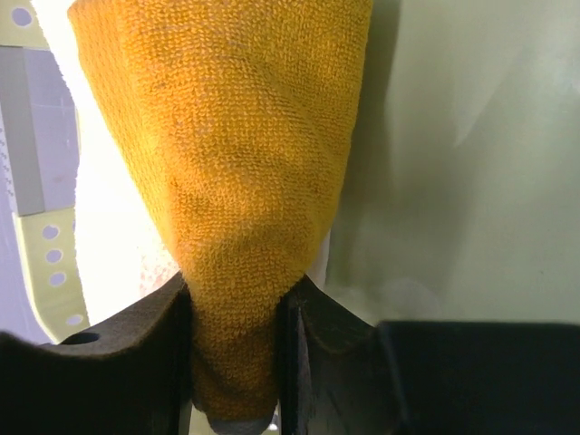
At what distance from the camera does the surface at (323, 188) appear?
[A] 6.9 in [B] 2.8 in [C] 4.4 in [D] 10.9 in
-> C
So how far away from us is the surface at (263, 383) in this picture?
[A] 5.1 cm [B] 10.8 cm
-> B
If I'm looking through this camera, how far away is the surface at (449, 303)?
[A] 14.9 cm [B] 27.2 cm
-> A
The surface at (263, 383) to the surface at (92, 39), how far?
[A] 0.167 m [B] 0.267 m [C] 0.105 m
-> C
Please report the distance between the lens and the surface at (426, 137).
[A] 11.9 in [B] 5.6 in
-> B
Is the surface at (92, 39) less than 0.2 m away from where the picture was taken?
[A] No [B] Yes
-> B
